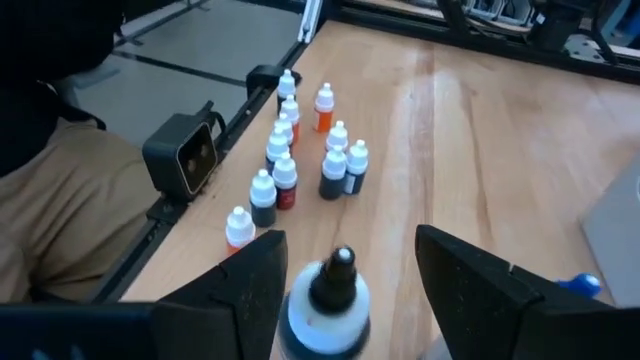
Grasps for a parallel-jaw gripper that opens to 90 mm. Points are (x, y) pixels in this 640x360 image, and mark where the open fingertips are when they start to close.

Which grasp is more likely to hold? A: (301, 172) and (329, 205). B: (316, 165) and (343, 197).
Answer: B

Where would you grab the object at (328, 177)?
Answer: [[311, 186], [370, 168]]

